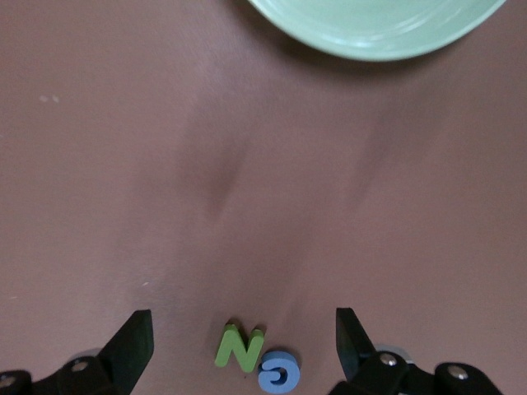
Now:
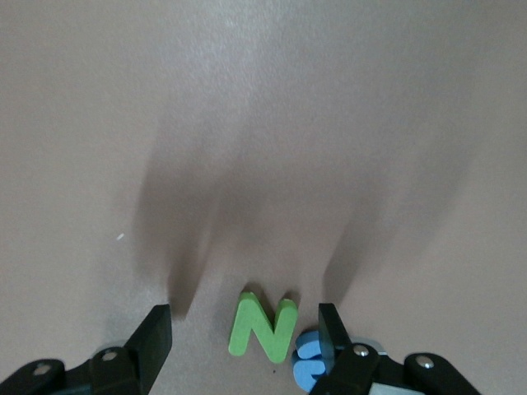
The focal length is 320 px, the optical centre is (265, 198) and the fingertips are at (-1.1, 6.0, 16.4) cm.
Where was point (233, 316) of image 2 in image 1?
[220, 340]
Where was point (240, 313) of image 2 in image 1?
[224, 338]
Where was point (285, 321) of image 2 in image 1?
[255, 344]
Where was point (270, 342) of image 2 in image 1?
[244, 358]
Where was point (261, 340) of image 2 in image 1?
[237, 356]
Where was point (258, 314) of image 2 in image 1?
[236, 339]
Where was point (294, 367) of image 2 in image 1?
[259, 375]
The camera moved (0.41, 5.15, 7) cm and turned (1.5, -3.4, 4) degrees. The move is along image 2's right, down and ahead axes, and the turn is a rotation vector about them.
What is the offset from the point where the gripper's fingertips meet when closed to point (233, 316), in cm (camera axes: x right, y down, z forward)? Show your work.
Match in image 1: (220, 340)
Lens distortion: small
Corrected for the turn = (220, 340) rotated by (-1.5, 3.4, -4) degrees = (249, 351)
Shift in y = 351 - 316 = 35 px
Pixels from centre = 351 - 198 = 153 px
Depth = (focal length · move down - pixels from centre · move ahead) / shift = (320 · 5.15 - 153 · 7) / 35 = (1648 - 1071) / 35 = 577 / 35 = 16.5 cm
Right of the camera = (x - centre x) · depth / focal length = (233 - 265) · 16.5 / 320 = -1.6 cm
Down from the camera = (y - centre y) · depth / focal length = (316 - 198) · 16.5 / 320 = 6.1 cm
From the fingertips = (right, down, depth) - fingertips = (-1.6, 6.1, 16.5) - (-1.1, 6.0, 16.4) = (-0.5, 0.1, 0.1) cm
Between the fingers? yes
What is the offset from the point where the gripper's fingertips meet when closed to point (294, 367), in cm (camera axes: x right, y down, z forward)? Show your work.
Match in image 1: (259, 375)
Lens distortion: small, but the parallax is too slight for a reliable depth
Estimated depth ≈ 16.1 cm
Right of the camera = (x - centre x) · depth / focal length = (294 - 265) · 16.1 / 320 = 1.5 cm
Down from the camera = (y - centre y) · depth / focal length = (367 - 198) · 16.1 / 320 = 8.5 cm
From the fingertips = (right, down, depth) - fingertips = (1.5, 8.5, 16.1) - (-1.1, 6.0, 16.4) = (2.6, 2.5, -0.3) cm
Between the fingers? no
